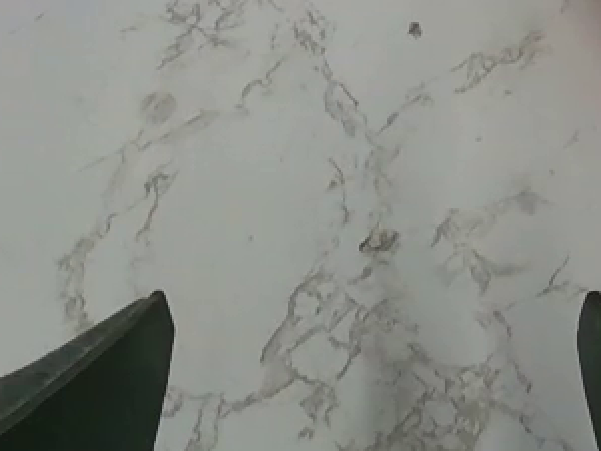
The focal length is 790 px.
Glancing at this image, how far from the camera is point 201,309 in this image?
0.835 ft

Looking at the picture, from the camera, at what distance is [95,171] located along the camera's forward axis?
0.280m

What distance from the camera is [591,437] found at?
0.219 m

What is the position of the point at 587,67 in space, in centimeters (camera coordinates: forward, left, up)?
(26.5, -10.1, 5.6)

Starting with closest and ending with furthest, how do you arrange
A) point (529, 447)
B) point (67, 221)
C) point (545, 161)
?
1. point (529, 447)
2. point (545, 161)
3. point (67, 221)

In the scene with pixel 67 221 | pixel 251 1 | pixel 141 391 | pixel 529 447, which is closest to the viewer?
pixel 141 391

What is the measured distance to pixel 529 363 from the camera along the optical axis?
0.756ft

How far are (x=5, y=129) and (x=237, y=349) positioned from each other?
123mm

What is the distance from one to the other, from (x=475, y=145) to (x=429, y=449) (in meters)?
0.101

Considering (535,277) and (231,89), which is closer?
(535,277)

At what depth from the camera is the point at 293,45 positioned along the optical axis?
0.288 metres

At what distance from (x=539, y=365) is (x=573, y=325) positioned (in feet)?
0.054

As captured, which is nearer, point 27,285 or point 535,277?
point 535,277

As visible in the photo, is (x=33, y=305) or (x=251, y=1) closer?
(x=33, y=305)

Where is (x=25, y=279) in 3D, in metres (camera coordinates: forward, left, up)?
(0.269, 0.090, -0.018)

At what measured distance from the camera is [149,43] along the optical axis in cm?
29.8

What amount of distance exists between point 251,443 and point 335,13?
0.512 ft

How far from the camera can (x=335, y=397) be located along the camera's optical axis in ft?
0.776

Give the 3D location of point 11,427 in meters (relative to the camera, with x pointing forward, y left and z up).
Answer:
(0.092, 0.032, -0.023)

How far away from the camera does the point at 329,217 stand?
0.850 feet

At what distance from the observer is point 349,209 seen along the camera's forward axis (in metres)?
0.259

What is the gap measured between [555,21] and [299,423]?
16.6 cm

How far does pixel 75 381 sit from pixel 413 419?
0.465ft
